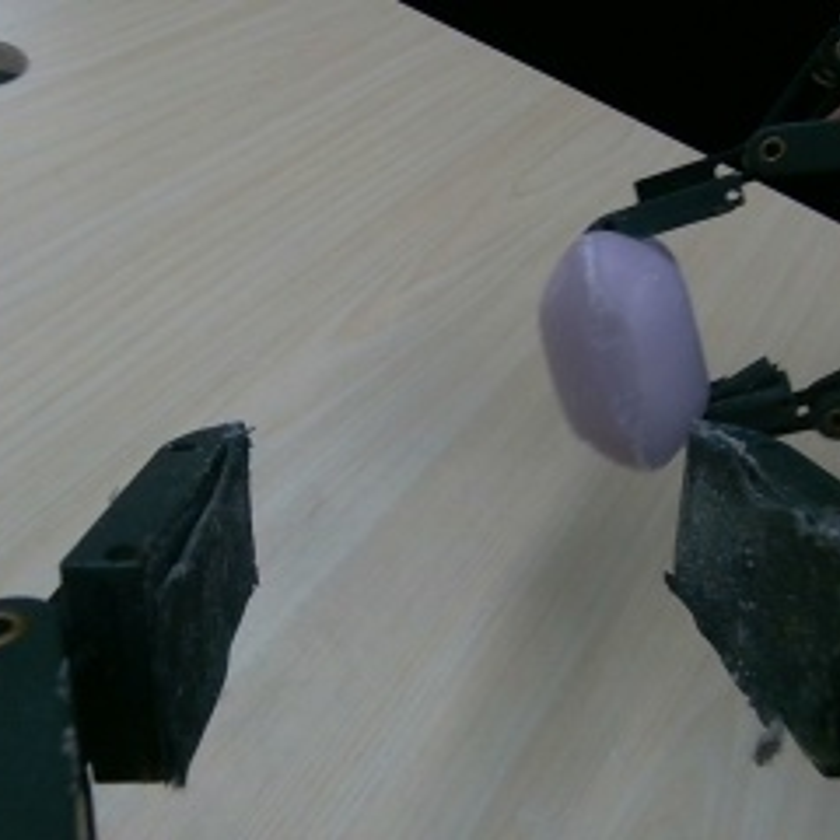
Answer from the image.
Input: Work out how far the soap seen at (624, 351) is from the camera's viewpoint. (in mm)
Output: 154 mm, roughly.
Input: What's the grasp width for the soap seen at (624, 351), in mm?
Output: About 32 mm, judging by the image.
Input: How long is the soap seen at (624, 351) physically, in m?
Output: Roughly 0.051 m at its longest.
